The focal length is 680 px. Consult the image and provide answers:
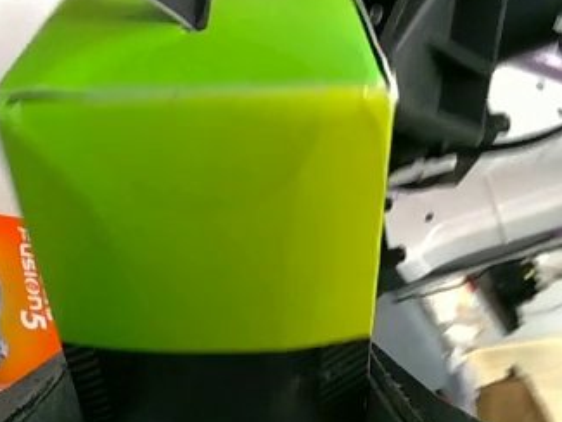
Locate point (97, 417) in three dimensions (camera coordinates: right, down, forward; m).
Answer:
(-0.034, 0.038, 0.120)

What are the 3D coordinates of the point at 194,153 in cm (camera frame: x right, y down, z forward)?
(-1.2, -0.8, 9.6)

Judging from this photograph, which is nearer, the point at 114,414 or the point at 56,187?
the point at 56,187

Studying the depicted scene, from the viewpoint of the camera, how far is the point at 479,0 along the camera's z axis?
0.763 ft

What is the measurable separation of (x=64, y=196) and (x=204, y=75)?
0.090ft

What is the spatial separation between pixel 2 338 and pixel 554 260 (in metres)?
1.424

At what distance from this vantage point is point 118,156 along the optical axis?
0.096 metres

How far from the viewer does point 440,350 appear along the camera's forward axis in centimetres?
104.0

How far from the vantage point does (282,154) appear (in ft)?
0.316

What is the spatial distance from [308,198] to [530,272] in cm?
156.1

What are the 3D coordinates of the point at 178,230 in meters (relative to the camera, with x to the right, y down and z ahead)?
(-0.015, 0.003, 0.102)

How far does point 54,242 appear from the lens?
0.339ft

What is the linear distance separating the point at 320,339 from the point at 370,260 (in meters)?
0.016

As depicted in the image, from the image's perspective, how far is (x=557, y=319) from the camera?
2787 millimetres

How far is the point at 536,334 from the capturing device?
2547 mm

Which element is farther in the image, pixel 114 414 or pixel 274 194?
pixel 114 414

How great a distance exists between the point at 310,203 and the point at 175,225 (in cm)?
2.0

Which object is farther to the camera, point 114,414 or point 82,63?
point 114,414

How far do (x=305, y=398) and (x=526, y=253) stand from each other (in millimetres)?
508

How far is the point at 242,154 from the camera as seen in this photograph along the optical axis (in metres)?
0.096

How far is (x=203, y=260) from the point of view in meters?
0.104
